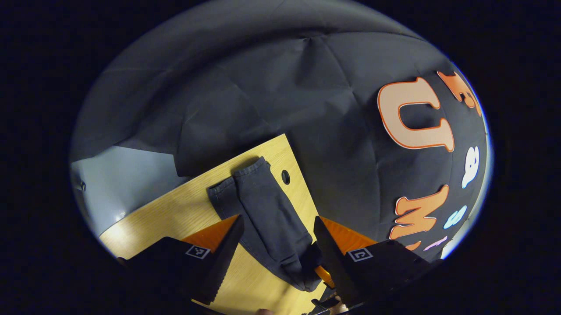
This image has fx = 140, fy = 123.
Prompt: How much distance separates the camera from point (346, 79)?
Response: About 39.6 cm.

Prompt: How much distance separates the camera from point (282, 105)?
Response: About 55.2 cm.

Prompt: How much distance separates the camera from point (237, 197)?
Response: About 27.5 cm.

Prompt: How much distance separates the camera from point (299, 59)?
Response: About 39.0 cm.

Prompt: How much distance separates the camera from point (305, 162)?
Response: About 63.8 cm.

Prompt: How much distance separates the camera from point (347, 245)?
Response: About 7.7 cm.

